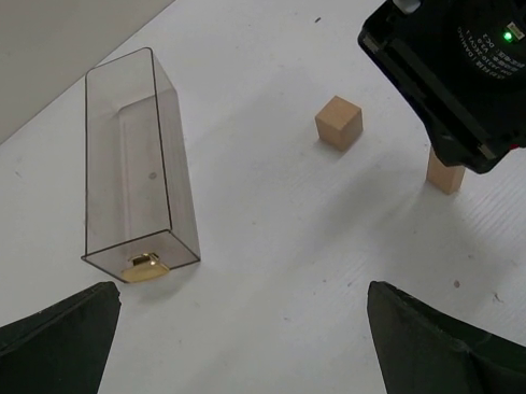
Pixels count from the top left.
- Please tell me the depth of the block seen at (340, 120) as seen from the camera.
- About 0.365 m from the camera.
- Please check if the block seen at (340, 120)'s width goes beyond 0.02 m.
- yep
